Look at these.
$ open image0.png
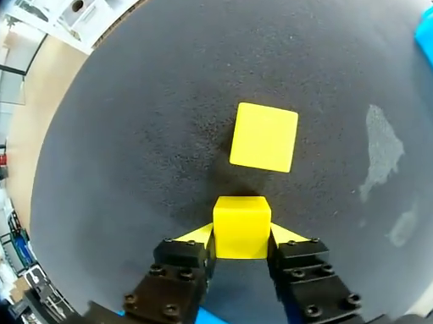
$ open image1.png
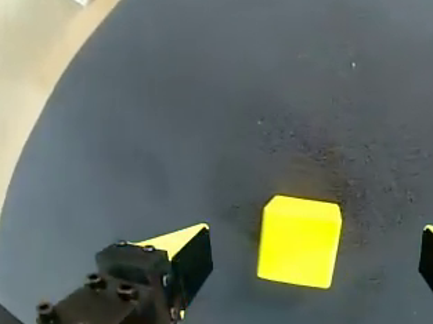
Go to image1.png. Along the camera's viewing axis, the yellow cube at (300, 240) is 0.105 metres out.
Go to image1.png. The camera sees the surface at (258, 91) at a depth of 0.136 metres.
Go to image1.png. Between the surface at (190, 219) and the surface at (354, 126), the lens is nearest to the surface at (354, 126).
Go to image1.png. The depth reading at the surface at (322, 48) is 0.124 metres.
